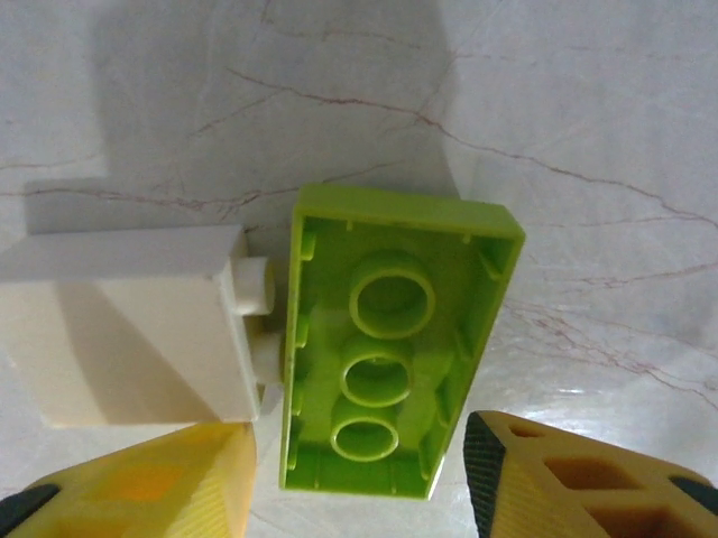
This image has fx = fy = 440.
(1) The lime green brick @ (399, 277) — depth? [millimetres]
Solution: roughly 69 mm
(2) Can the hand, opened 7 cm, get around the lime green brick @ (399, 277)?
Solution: yes
